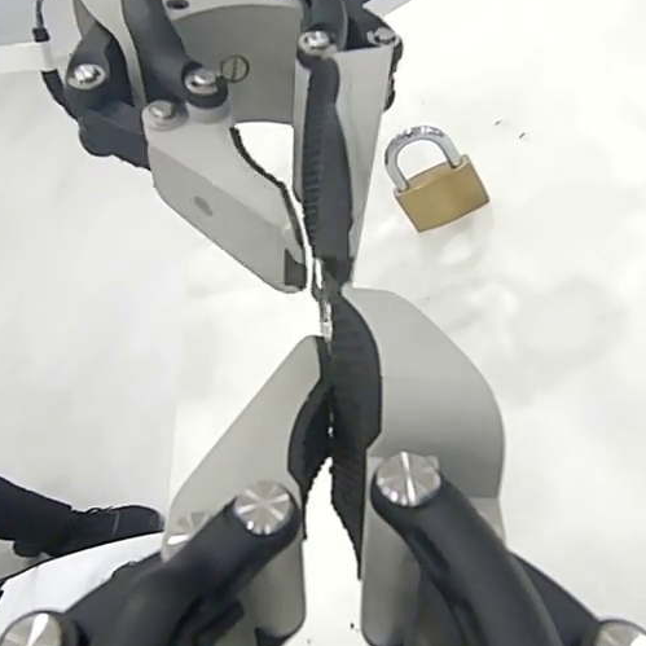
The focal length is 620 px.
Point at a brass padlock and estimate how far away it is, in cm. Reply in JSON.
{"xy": [442, 194], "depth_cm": 34.0}
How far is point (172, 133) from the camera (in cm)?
14.4
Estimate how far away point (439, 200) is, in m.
0.343
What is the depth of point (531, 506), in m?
0.242
